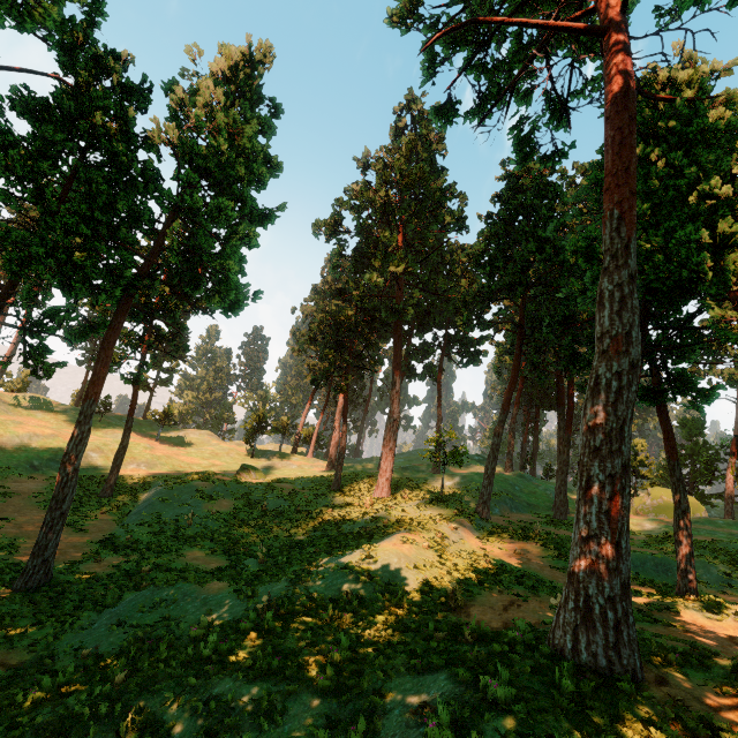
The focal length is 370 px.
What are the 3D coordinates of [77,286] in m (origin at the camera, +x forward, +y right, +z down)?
(14.81, -11.69, -3.31)

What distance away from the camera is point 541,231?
86.7 feet

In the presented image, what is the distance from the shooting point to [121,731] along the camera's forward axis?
747 centimetres

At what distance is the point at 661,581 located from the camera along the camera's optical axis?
20766 mm

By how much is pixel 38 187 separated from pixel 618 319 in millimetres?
21574

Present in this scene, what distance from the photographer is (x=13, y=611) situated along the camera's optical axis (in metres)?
12.8

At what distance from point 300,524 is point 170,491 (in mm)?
10280

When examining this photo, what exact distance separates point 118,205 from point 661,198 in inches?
912

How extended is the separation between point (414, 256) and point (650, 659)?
28.6 metres

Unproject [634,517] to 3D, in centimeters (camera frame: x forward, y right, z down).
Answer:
(3578, 2577, 1437)

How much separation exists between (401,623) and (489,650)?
9.45 feet

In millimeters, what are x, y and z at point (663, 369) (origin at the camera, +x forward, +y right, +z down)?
(16969, 13548, 27)

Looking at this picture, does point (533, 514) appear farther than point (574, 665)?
Yes

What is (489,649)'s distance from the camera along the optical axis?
8484 mm

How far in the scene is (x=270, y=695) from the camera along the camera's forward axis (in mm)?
7840

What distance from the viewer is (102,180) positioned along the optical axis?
1575cm

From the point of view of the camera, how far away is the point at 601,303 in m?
9.88

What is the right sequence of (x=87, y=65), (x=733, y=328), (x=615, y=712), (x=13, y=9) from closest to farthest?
(x=615, y=712) < (x=733, y=328) < (x=13, y=9) < (x=87, y=65)

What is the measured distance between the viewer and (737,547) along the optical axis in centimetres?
2545

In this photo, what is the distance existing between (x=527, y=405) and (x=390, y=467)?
134 ft

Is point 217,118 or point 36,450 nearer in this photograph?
point 217,118

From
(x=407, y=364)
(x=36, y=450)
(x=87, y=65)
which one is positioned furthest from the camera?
(x=407, y=364)

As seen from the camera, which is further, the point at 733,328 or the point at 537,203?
the point at 537,203
